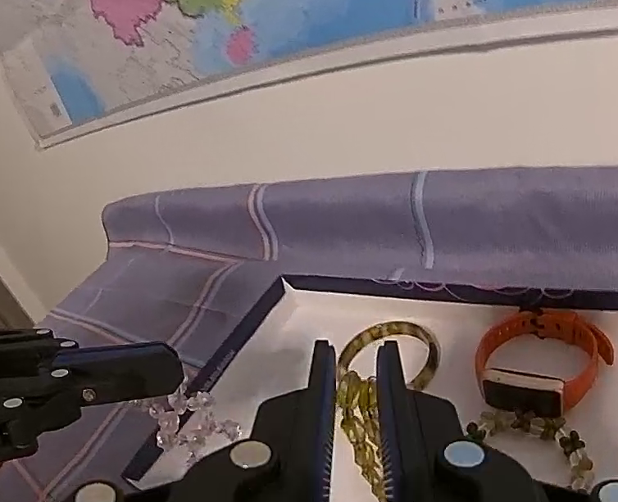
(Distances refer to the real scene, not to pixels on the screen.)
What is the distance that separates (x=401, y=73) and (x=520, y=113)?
91 millimetres

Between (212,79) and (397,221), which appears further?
(212,79)

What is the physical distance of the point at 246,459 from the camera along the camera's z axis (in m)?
0.078

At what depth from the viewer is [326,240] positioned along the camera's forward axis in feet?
1.470

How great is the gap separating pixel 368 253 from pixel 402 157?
88 millimetres

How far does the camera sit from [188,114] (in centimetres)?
49.2

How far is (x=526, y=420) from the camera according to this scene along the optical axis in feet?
0.716

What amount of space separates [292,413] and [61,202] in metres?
0.871

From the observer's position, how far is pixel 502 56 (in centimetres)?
29.3

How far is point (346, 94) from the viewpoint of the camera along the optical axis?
1.243 feet

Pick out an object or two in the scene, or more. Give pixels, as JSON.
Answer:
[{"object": "yellow bead chain", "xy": [361, 431]}]

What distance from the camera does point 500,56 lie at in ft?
0.962

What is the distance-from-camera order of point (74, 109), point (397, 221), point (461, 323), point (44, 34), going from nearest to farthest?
point (461, 323)
point (397, 221)
point (44, 34)
point (74, 109)

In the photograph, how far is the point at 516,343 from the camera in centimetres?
26.7

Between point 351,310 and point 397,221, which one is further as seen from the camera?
point 397,221

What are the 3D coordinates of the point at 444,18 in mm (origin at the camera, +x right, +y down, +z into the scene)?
(86, -151, 293)

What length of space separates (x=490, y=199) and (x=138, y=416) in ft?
0.998

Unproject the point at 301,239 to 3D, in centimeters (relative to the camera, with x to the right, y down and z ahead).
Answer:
(-0.7, -1.1, 46.7)
